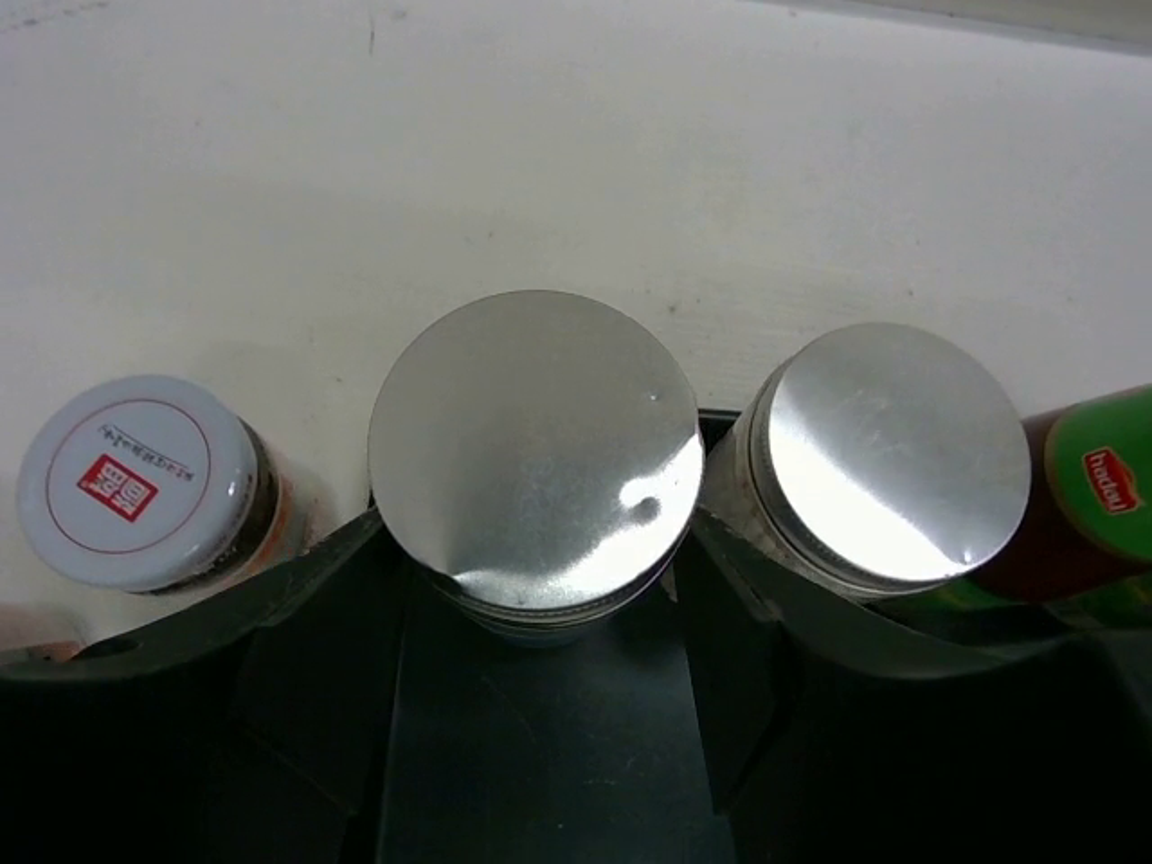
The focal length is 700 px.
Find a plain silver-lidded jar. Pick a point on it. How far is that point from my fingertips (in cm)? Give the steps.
Where the fingertips would meet: pixel (540, 520), depth ≈ 14.9 cm
Plain silver-lidded jar: pixel (537, 450), depth ≈ 11.9 cm
Forward = object depth - fingertip depth = 11.9 - 14.9 = -3.0 cm
Right of the fingertips ≈ 0.0 cm
Down from the fingertips ≈ -1.5 cm
Straight-line distance = √(forward² + right² + down²) = √((-3.0)² + 0.0² + (-1.5)²) = 3.4 cm
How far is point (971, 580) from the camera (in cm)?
20.6
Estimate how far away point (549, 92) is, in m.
0.36
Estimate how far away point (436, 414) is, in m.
0.12
